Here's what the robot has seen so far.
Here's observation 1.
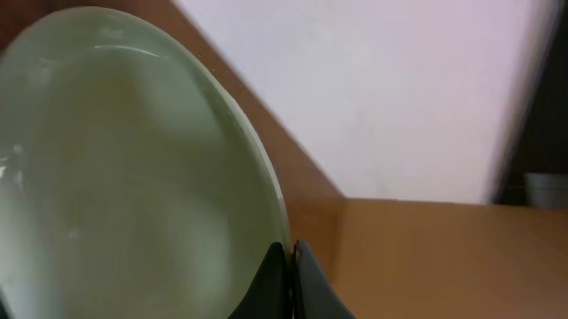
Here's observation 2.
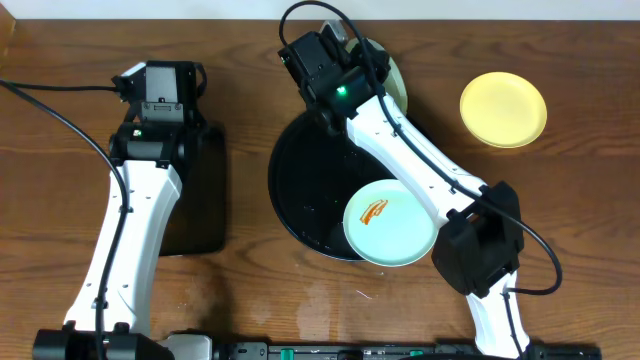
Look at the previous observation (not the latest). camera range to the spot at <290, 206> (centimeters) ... 58.8
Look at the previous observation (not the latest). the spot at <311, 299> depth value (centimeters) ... 6.3
